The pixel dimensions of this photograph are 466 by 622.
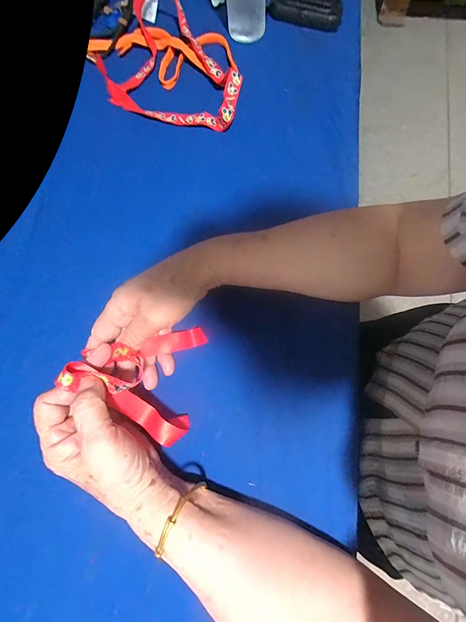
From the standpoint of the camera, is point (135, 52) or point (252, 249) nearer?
point (252, 249)

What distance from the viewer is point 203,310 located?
0.341 meters

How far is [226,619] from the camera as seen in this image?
9.24 inches

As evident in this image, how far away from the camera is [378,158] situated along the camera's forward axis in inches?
50.25

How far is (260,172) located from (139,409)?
35.9 cm

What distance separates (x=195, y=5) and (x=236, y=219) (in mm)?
356

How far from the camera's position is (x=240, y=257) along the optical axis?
290 mm

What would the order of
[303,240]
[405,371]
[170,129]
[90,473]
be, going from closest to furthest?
1. [90,473]
2. [303,240]
3. [405,371]
4. [170,129]

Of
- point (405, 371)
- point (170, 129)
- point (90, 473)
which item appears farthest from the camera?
point (170, 129)

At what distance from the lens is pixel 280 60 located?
43.7 centimetres

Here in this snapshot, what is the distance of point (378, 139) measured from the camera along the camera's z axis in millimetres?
1283

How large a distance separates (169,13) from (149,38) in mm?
67

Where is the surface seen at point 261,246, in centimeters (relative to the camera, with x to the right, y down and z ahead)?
(2.9, -6.3, 29.1)

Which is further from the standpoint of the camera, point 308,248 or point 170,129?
point 170,129

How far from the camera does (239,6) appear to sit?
16.89 inches

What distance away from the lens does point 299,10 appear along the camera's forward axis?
459 millimetres

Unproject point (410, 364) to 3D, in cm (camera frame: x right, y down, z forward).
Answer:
(21.4, 6.3, 34.7)

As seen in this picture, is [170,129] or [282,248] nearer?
[282,248]

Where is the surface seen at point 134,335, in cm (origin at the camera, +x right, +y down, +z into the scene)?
(-9.4, 2.4, 29.7)

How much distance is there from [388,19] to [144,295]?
2257 mm

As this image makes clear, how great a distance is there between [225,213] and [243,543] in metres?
0.422

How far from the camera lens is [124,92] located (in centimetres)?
43.2

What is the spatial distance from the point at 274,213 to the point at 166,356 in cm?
28.0
